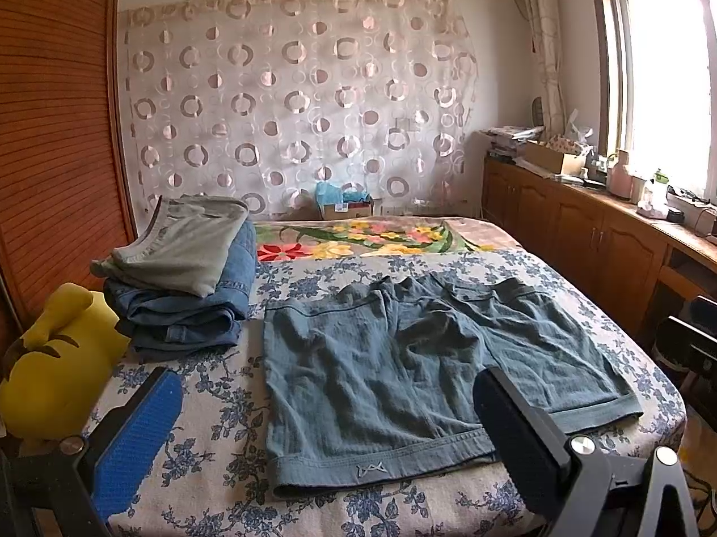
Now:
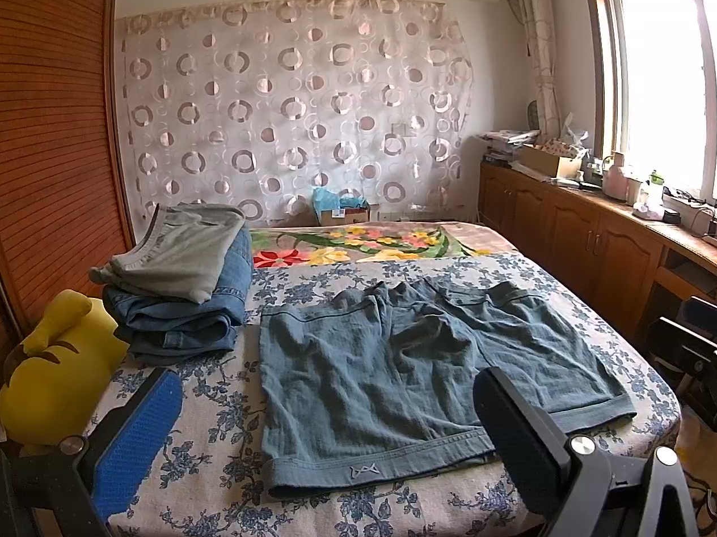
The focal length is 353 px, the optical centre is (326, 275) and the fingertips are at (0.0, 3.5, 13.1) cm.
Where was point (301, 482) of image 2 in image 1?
[307, 481]
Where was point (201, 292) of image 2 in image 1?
[204, 285]
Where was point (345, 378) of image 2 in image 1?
[351, 374]
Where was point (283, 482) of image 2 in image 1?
[288, 481]
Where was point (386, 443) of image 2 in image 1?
[393, 441]
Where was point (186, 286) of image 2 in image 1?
[189, 280]
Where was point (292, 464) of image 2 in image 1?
[298, 462]
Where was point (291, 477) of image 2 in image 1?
[296, 475]
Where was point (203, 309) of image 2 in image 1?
[206, 302]
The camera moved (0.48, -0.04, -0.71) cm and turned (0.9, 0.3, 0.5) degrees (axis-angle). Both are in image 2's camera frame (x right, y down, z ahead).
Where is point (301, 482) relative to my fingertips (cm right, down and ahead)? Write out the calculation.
Match in image 1: (307, 481)
Lens distortion: too large to triangulate
Depth ≈ 22.4 cm
Right of the camera ≈ -1.8 cm
Down from the camera ≈ 15.1 cm
From the fingertips = (right, down, depth) - fingertips = (-1.8, 15.1, 22.4) - (0.0, 3.5, 13.1) = (-1.8, 11.6, 9.3) cm
Between the fingers? no
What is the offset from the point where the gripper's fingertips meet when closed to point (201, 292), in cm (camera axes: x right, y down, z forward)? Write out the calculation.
Match in image 1: (204, 285)
Lens distortion: small
Corrected for the turn = (204, 285) rotated by (-0.9, -0.3, -0.5) degrees = (202, 292)
Disparity in x = 202 - 201 = 1 px, too small to triangulate
Depth ≈ 35.4 cm
Right of the camera ≈ -13.1 cm
Down from the camera ≈ 1.8 cm
From the fingertips = (right, down, depth) - fingertips = (-13.1, 1.8, 35.4) - (0.0, 3.5, 13.1) = (-13.1, -1.7, 22.3) cm
Between the fingers? no
